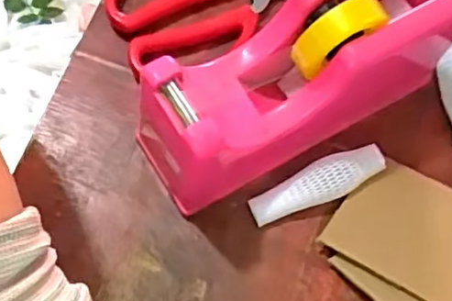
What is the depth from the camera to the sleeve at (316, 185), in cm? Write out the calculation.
Opposite edges: (250, 211), (384, 157)
True size across the line of sight: about 9.3 cm
Apparent size = sqrt((384 - 250)^2 + (211 - 157)^2) = 144 px
Focal length: about 620 px
Depth = focal length * true size / apparent size = 620 * 9.3 / 144 = 40.0 cm
